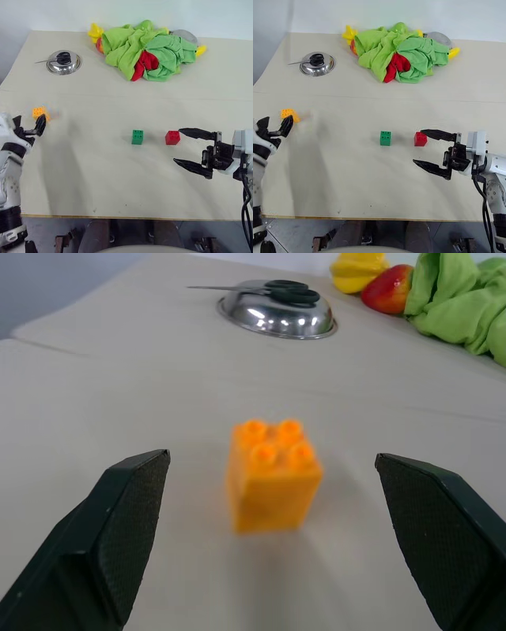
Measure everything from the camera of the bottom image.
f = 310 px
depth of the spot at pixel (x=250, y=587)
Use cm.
12.2 centimeters
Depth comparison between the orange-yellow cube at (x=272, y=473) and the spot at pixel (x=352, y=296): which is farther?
the spot at pixel (x=352, y=296)
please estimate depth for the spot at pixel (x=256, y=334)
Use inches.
12.7 inches
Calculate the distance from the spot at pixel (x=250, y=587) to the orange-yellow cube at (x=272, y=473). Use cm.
4.6 centimeters
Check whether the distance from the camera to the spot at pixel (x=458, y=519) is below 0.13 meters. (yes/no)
yes
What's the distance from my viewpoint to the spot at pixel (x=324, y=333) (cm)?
34.1 centimeters
